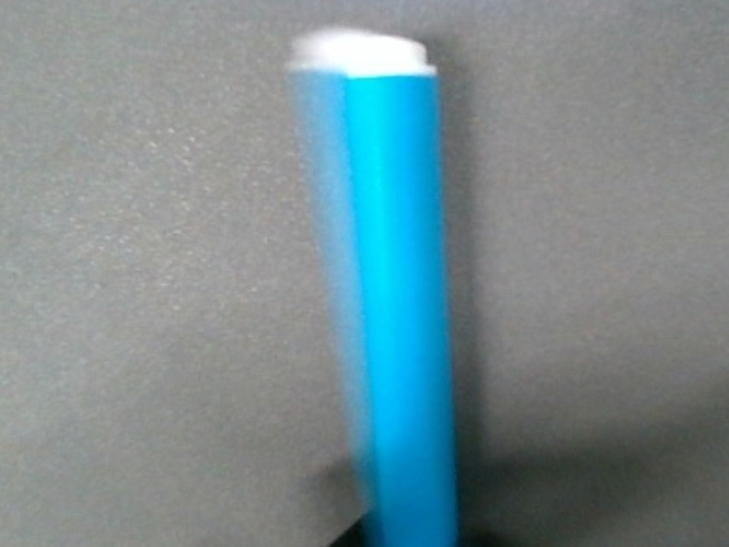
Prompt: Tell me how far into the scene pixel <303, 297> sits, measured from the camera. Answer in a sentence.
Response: It's roughly 146 millimetres from the lens.

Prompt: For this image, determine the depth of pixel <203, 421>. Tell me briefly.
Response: About 159 millimetres.

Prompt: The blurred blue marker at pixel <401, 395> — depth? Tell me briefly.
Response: 124 millimetres.

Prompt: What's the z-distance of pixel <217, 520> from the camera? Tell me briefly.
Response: Close to 164 millimetres.

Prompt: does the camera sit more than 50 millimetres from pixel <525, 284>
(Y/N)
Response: Y

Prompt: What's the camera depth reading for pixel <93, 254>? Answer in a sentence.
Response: The camera is 157 millimetres from pixel <93, 254>.

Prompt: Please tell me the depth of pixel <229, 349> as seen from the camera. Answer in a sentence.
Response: The depth is 154 millimetres.

